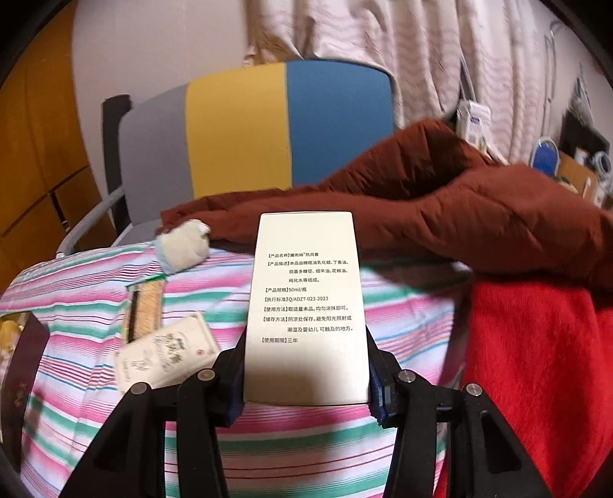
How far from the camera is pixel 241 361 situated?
8.5 cm

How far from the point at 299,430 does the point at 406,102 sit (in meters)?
1.098

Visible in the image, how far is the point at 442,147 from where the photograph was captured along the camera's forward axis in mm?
248

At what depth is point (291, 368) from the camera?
84mm

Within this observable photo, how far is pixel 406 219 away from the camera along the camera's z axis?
0.686 feet

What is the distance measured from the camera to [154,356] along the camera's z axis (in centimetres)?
14.5

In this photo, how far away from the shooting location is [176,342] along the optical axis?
6.21 inches

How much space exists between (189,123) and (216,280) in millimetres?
740

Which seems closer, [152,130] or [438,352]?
[438,352]

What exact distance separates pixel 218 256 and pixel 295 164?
22.54 inches

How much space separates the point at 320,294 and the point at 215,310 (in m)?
0.171

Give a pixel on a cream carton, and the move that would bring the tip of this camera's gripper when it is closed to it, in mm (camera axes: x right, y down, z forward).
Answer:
(307, 299), offset (0, -23, -31)

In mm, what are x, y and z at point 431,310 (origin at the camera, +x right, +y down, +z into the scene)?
(136, 46, 225)

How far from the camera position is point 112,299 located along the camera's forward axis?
0.848ft

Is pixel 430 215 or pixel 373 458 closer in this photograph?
pixel 373 458

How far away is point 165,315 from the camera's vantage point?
0.768ft

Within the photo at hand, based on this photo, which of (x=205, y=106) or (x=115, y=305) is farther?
(x=205, y=106)

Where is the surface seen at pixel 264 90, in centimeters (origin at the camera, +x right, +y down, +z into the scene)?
(-13.9, -60.7, 63.1)
